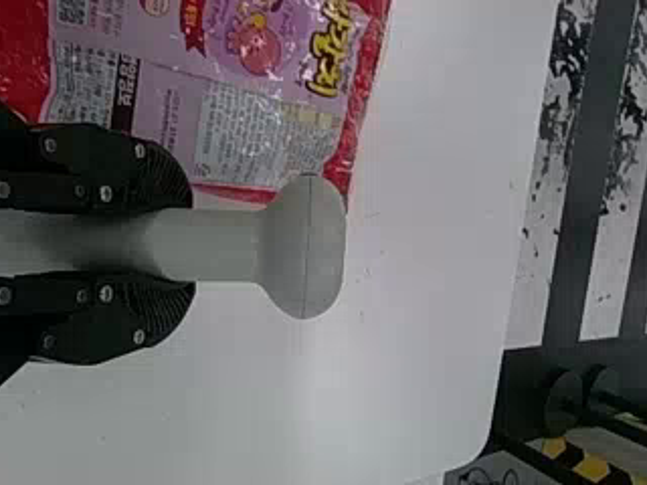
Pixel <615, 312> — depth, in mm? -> It's about 2252 mm away.
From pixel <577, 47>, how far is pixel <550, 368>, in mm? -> About 1400 mm.
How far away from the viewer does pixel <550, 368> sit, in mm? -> It's about 1986 mm away.
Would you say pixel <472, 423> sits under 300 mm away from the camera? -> No
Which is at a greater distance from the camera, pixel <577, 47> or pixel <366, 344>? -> pixel <577, 47>
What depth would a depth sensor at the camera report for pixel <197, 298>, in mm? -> It's roughly 309 mm from the lens.
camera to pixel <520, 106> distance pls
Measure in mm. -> Maybe 466 mm.
